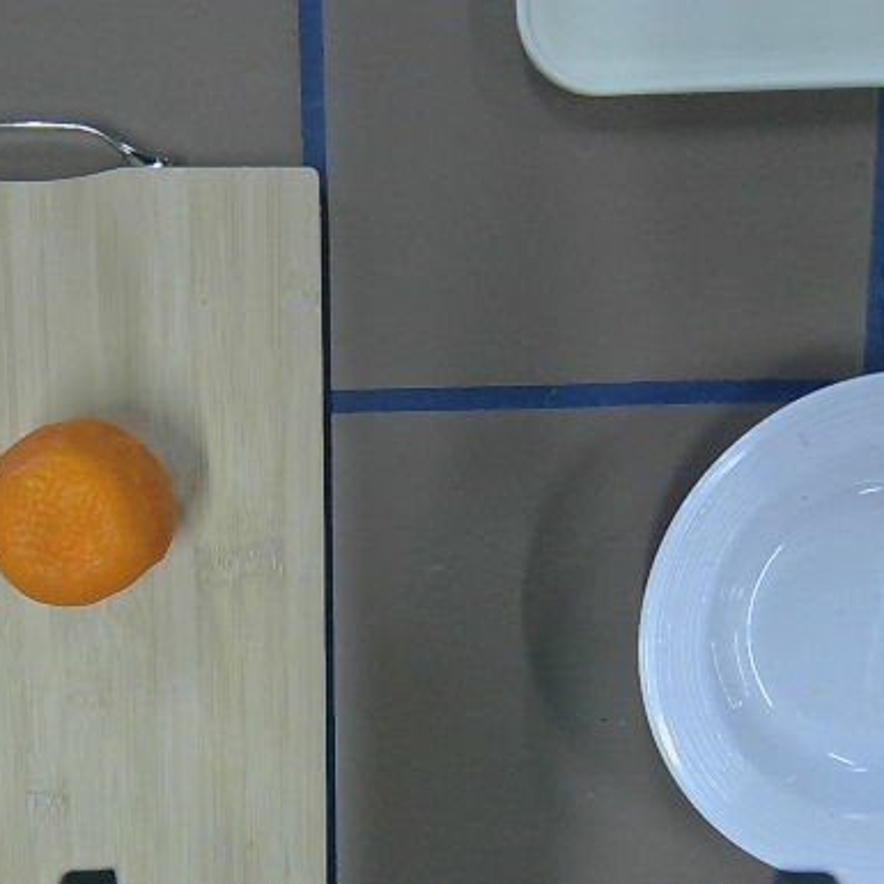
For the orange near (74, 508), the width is 2.9 inches.
